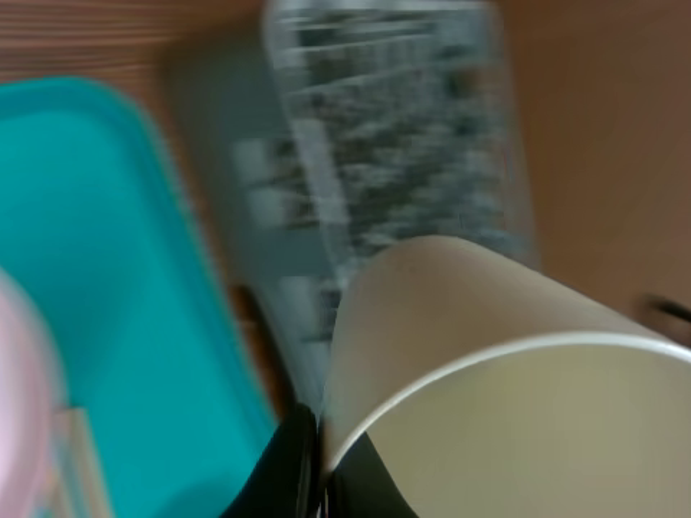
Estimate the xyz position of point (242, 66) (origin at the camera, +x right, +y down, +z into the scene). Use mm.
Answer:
(-60, -112, 269)

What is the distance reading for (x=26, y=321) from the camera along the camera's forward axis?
20.6 centimetres

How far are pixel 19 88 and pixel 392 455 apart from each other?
234 millimetres

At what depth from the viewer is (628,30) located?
71.9cm

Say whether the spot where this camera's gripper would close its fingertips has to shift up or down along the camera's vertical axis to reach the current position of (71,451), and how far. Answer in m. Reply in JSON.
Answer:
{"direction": "down", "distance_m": 0.066}

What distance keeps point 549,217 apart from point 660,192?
16.8 centimetres

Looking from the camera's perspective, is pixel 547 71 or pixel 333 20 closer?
pixel 333 20

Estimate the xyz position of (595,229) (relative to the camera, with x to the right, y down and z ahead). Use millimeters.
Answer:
(433, -51, 834)

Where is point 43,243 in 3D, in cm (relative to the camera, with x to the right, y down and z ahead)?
(-15.6, -0.8, 23.2)

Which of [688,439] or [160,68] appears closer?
[688,439]

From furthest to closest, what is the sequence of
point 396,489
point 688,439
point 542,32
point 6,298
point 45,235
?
point 542,32 → point 45,235 → point 6,298 → point 688,439 → point 396,489

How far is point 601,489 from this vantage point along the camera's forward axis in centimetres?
10.9

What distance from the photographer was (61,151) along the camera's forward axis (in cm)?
24.2

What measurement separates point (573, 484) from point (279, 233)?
23.1cm

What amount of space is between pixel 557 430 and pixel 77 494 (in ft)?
0.787

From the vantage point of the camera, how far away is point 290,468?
0.066m

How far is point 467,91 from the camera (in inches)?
23.72

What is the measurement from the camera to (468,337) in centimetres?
7.3

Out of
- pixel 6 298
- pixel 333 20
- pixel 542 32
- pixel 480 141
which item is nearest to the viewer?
pixel 6 298

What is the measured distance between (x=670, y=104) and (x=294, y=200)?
0.704 m

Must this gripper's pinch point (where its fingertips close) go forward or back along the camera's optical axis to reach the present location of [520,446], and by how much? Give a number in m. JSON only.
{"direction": "forward", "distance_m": 0.030}

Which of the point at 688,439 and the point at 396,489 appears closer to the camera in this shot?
the point at 396,489

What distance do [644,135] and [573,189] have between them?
127mm

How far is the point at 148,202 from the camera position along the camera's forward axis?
0.286 m

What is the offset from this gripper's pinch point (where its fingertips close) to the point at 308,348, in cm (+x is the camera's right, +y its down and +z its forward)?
(-2.1, 3.2, 24.8)

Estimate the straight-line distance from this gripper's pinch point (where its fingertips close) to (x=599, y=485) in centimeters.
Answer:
6.8

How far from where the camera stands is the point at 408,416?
133 mm
